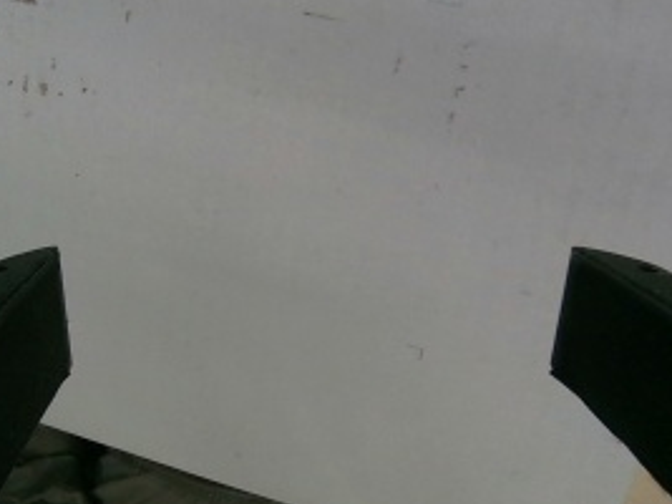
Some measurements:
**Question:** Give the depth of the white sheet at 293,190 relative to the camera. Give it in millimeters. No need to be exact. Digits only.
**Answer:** 252

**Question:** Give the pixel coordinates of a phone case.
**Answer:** No phone case in view.

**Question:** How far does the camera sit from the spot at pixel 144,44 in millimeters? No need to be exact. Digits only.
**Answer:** 244

